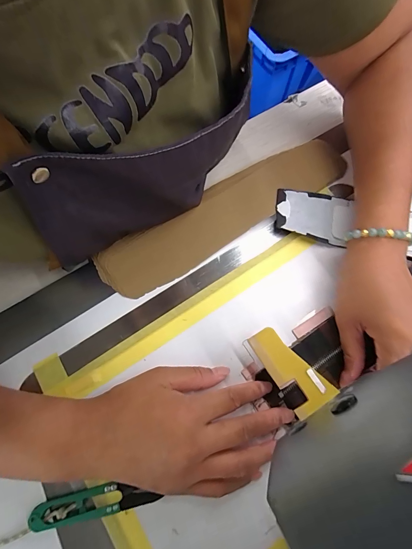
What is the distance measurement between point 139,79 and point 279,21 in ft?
0.477

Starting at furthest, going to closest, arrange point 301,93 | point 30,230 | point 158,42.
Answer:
point 301,93, point 30,230, point 158,42

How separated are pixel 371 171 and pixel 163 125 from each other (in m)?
0.200

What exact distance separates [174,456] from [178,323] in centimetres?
11.3

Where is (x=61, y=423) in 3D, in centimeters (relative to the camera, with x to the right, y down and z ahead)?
(-10.7, 11.0, 21.4)

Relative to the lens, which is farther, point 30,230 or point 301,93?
point 301,93

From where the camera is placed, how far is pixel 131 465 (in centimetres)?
21.0

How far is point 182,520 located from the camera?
0.782ft

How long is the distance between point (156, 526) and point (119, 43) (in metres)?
0.354

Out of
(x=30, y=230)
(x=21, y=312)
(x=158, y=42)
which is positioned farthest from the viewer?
(x=21, y=312)

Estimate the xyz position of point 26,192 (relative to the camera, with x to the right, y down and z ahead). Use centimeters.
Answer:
(-11.7, -5.4, 18.8)

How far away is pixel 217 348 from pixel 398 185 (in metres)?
0.226

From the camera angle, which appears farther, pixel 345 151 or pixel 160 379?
pixel 345 151

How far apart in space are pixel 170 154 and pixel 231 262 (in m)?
0.133

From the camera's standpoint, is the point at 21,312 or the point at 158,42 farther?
the point at 21,312

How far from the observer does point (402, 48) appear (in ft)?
0.862

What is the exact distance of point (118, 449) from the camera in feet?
0.686

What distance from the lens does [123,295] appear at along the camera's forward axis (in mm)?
290

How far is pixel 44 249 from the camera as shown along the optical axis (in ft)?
0.768

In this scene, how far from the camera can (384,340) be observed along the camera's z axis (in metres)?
0.223

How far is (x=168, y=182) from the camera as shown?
0.228 meters

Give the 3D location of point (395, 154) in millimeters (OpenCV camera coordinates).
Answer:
(173, -110, 265)

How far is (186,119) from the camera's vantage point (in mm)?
234
